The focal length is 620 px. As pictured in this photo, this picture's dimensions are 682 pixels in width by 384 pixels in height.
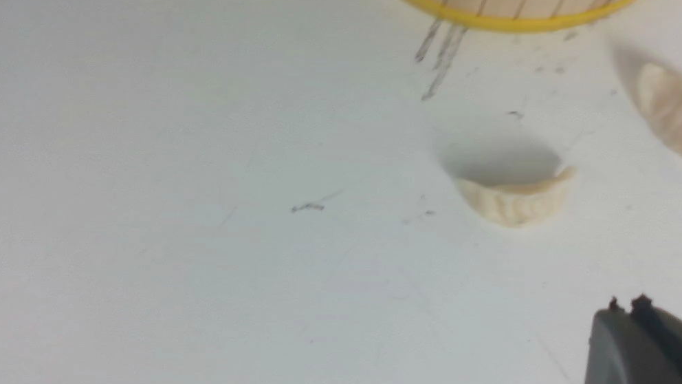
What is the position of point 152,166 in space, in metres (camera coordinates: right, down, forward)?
(-0.098, -0.013, 0.334)

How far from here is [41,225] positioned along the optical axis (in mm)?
334

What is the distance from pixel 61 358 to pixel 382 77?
217 mm

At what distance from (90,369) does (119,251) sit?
0.060 m

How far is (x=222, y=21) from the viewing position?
0.345 m

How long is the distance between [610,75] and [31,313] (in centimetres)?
32.3

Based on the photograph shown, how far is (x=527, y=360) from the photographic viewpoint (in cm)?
30.2

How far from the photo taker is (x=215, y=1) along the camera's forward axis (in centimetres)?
34.7

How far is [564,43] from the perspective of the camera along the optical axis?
0.327 m

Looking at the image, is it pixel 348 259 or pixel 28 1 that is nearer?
pixel 348 259

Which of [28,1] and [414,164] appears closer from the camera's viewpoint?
[414,164]

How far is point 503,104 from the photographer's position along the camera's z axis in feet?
1.064

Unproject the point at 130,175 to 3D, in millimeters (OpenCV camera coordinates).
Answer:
(-109, -8, 334)

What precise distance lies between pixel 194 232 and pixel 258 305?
50 mm

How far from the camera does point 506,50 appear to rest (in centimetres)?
32.9

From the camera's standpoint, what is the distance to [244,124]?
33.4 cm

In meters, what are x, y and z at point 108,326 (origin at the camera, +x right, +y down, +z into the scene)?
(-0.117, 0.068, 0.323)

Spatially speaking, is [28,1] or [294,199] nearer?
[294,199]

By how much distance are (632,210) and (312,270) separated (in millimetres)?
166

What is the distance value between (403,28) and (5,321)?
0.254 metres

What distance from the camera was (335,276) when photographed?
12.46 inches
